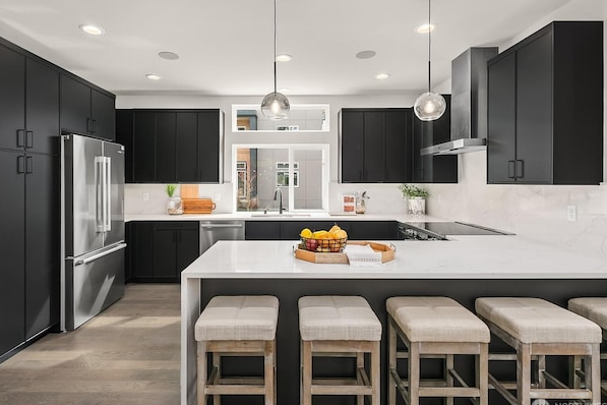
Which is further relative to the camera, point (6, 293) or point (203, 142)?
point (203, 142)

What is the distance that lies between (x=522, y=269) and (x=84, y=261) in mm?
3521

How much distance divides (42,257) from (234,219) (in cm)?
227

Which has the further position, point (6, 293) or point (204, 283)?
point (6, 293)

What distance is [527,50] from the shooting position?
2860 millimetres

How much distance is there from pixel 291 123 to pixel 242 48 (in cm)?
221

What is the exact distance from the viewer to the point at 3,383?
106 inches

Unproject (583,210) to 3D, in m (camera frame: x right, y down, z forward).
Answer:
(1.87, 0.05, 2.82)

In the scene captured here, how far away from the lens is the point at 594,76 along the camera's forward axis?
8.59ft

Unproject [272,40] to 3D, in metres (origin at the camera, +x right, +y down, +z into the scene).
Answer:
(-0.27, -1.42, 3.67)

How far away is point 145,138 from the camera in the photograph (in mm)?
5562

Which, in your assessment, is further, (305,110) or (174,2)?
(305,110)

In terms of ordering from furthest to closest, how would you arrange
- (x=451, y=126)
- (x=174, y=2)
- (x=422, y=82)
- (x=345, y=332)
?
(x=422, y=82) > (x=451, y=126) > (x=174, y=2) > (x=345, y=332)

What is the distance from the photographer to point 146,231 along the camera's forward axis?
17.5 feet

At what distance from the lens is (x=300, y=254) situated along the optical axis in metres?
2.42

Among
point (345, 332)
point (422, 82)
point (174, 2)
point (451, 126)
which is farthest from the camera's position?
point (422, 82)

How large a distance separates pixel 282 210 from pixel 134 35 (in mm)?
3118

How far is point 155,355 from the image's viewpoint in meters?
3.11

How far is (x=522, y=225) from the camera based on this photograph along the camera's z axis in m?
3.50

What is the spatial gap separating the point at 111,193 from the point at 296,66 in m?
2.34

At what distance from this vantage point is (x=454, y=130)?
13.5 feet

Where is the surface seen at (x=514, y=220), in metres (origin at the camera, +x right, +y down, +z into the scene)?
(1.82, 0.15, 3.62)

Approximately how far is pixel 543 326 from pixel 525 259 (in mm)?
611
